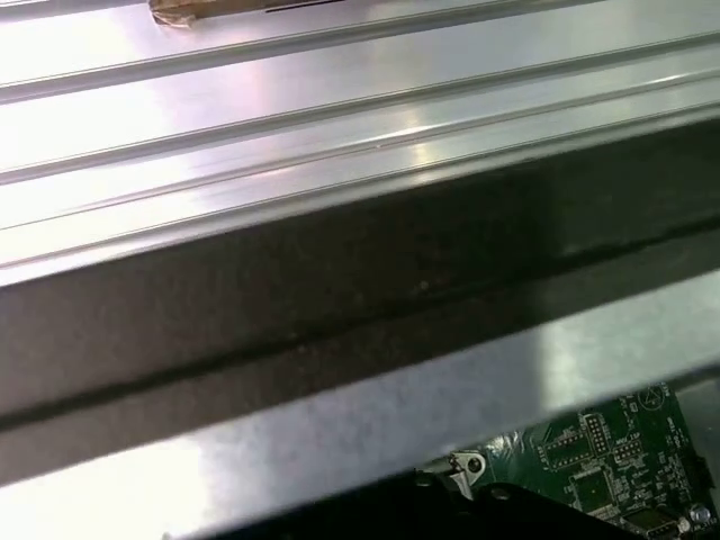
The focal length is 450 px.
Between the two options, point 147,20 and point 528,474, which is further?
point 147,20

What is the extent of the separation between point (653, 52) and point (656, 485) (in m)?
0.22

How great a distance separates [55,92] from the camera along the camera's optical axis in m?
0.20

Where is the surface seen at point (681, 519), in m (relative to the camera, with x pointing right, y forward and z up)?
(0.128, 0.175, -0.097)

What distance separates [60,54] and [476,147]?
0.656ft

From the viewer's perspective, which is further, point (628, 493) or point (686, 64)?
point (686, 64)

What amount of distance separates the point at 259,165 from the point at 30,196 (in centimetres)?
10.0

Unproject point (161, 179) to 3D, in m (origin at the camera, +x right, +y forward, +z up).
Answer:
(-0.089, 0.201, 0.043)

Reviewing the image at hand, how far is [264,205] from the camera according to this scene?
20.5cm

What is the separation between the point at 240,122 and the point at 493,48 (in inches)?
5.35

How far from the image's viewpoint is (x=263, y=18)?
21.8 cm

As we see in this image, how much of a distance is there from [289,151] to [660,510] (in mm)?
223

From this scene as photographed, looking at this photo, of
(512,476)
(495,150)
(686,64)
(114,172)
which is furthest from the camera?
(686,64)

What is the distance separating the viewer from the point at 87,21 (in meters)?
0.21

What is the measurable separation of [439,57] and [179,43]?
5.02 inches

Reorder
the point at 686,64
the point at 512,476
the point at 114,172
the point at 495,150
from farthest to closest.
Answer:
the point at 686,64 → the point at 495,150 → the point at 114,172 → the point at 512,476

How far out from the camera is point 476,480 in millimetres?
176

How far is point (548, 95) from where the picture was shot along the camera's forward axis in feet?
0.76

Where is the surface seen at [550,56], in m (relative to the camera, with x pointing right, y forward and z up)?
(0.102, 0.234, 0.115)

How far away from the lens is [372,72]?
0.22 m

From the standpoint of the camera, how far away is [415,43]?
0.23 m

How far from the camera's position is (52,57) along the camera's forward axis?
20.2 centimetres

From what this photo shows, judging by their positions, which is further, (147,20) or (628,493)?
(147,20)
